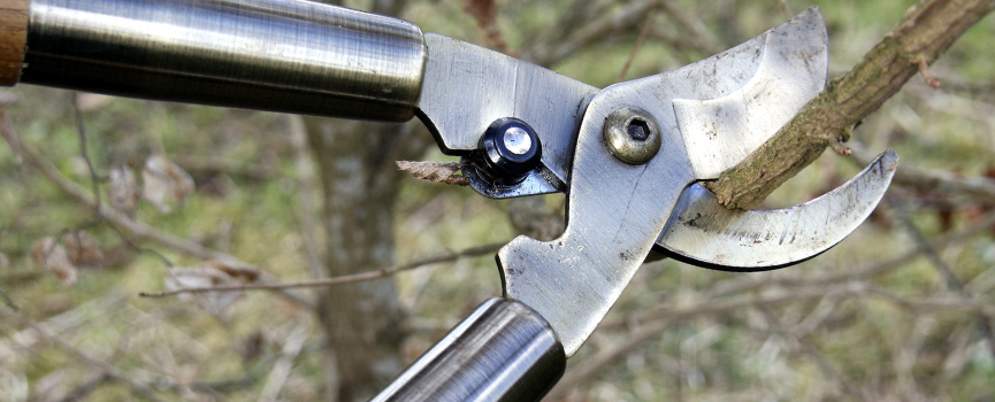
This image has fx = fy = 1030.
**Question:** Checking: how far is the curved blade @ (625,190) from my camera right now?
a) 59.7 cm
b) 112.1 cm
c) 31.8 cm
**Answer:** c)

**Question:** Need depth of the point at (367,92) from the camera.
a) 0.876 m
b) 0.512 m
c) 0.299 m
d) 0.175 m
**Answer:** c)

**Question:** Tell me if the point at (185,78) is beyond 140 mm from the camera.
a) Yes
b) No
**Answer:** a)

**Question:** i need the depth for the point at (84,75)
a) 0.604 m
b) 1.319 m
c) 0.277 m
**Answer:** c)

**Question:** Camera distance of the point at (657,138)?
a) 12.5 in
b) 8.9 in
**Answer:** a)

